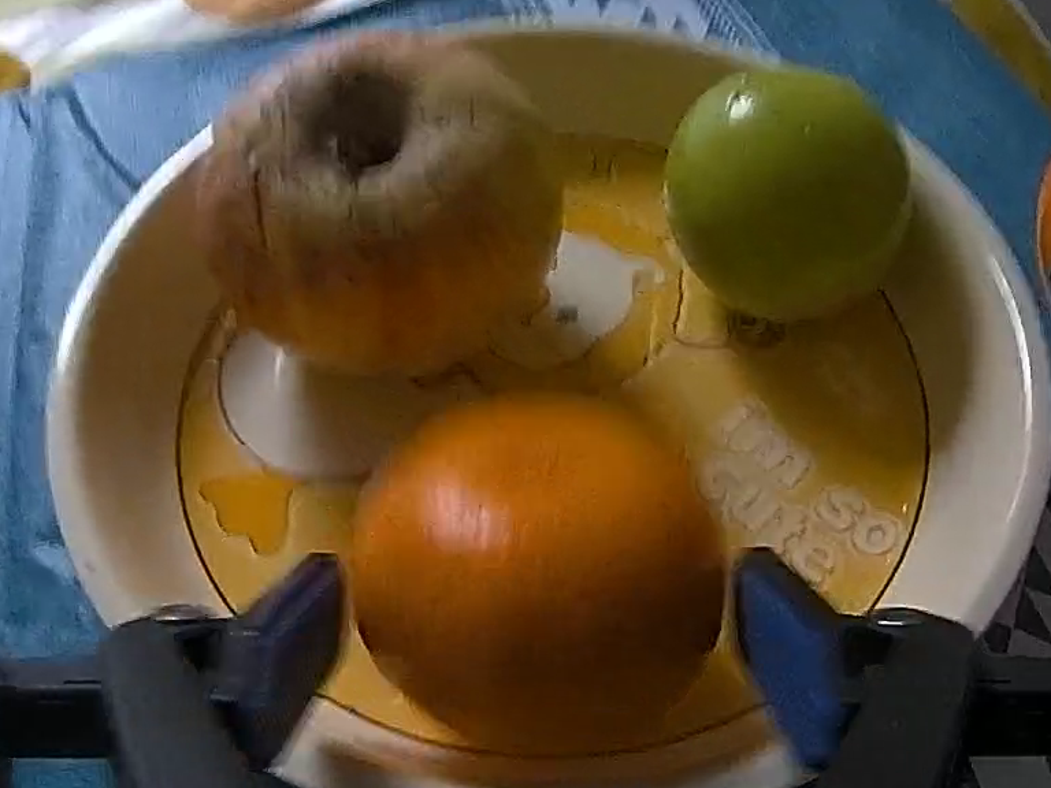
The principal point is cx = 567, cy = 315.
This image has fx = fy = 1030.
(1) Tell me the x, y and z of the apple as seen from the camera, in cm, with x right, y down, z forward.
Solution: (5.1, -3.0, 20.3)
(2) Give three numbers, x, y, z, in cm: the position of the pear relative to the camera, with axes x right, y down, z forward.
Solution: (-2.8, -2.2, 18.0)
